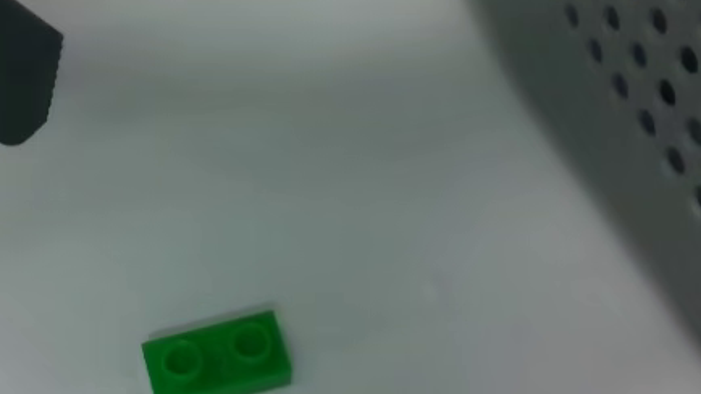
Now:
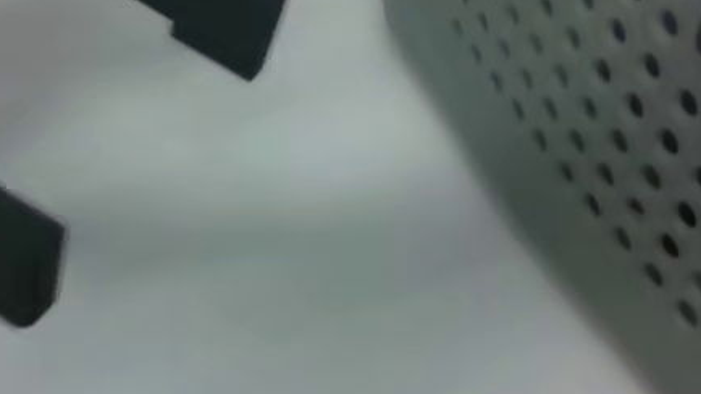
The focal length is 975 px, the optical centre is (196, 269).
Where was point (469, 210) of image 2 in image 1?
[468, 60]
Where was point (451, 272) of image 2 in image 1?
[446, 122]
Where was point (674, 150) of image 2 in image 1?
out of view
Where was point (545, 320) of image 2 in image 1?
[536, 173]
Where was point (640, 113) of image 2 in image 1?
out of view
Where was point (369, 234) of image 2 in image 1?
[365, 82]
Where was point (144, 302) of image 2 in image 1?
[134, 142]
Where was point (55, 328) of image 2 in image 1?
[44, 165]
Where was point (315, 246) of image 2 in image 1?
[310, 91]
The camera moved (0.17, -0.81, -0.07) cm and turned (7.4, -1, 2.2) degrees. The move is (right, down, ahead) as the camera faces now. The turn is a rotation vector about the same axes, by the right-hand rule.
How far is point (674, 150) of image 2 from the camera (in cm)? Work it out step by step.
Same point in image 1: out of view, so can't triangulate
Depth ≈ 18.4 cm
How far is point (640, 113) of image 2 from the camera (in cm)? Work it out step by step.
Same point in image 1: out of view, so can't triangulate
Depth ≈ 18.9 cm
